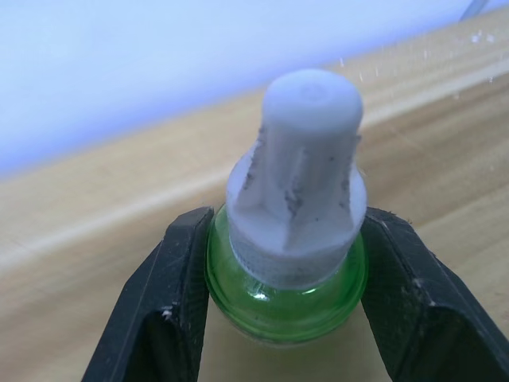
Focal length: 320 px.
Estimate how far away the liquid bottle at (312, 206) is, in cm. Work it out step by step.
True size ≈ 2.8 cm
Endpoints: (225, 205), (366, 208)
Apparent size = √((366 − 225)² + (208 − 205)²) = 141 px
Depth = focal length × true size ÷ apparent size = 320 × 2.8 ÷ 141 = 6.4 cm
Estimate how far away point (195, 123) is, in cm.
18.0
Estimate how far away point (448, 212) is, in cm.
13.3
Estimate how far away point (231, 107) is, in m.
0.187
